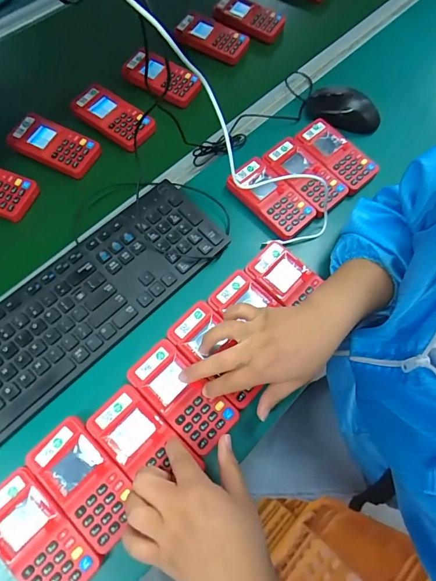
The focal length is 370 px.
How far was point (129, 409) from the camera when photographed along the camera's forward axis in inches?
15.24

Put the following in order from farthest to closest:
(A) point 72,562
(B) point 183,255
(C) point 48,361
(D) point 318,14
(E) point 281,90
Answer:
(D) point 318,14
(E) point 281,90
(B) point 183,255
(C) point 48,361
(A) point 72,562

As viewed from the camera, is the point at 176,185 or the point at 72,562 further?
the point at 176,185

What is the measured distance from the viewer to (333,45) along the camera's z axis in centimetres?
57.7

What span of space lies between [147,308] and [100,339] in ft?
0.206

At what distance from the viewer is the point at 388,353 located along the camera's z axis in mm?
378

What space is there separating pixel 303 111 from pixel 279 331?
0.362 m

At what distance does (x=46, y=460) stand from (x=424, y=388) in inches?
14.16

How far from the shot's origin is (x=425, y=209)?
348 mm

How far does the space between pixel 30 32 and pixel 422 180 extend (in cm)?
65.1

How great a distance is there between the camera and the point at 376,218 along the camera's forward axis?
411 mm

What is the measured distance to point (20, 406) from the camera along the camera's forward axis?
0.392m

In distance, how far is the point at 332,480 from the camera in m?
0.554

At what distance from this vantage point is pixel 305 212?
0.483 m

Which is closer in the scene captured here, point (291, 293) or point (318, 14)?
point (291, 293)

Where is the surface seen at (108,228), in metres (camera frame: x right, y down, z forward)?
(-0.137, -0.078, 0.464)

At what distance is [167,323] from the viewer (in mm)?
471

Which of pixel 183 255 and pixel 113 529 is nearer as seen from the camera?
pixel 113 529

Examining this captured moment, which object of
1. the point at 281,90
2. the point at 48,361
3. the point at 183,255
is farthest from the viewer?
the point at 281,90

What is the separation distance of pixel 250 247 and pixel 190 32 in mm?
381

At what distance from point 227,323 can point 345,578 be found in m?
0.332

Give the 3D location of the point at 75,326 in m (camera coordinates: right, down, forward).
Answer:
(-0.162, 0.041, 0.422)

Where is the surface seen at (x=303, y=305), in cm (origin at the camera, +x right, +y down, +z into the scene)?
(8.7, 1.5, 37.8)
